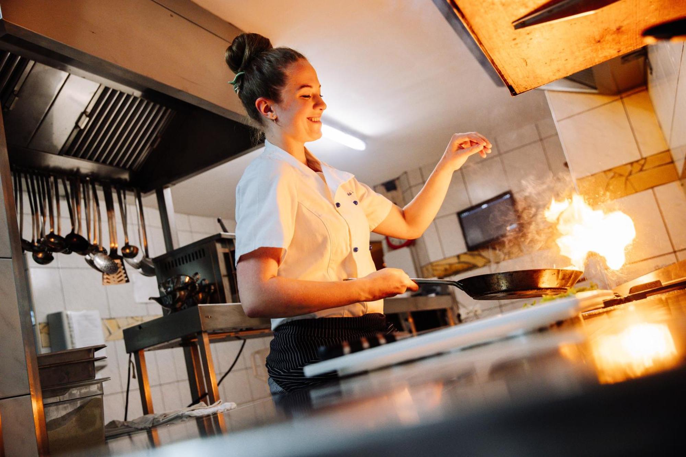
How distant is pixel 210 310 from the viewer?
184 cm

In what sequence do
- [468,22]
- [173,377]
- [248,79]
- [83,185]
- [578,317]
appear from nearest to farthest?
[578,317], [468,22], [248,79], [83,185], [173,377]

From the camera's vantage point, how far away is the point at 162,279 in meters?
2.35

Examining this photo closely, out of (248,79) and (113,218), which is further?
(113,218)

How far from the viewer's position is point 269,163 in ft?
3.44

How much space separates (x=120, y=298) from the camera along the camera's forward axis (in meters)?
4.07

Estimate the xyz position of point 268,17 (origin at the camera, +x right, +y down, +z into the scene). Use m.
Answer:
(-0.34, -0.97, 2.51)

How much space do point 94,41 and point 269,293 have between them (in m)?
1.10

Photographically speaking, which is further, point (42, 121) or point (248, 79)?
point (42, 121)

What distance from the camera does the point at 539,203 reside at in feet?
16.0

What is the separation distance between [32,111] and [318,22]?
4.53ft

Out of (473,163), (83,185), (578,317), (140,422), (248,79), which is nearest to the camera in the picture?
(578,317)

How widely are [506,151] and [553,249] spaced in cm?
98

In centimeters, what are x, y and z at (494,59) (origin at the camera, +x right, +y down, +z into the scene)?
(30, -33, 107)

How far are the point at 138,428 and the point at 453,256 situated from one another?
3922 millimetres

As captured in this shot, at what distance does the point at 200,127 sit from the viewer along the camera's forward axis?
230cm

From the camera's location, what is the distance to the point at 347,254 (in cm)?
107

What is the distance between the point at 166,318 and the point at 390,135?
114 inches

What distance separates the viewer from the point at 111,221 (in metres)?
2.34

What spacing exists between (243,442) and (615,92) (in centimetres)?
334

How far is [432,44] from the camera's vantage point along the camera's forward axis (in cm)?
316

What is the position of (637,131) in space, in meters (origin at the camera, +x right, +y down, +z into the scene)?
(1.64, -0.54, 3.05)
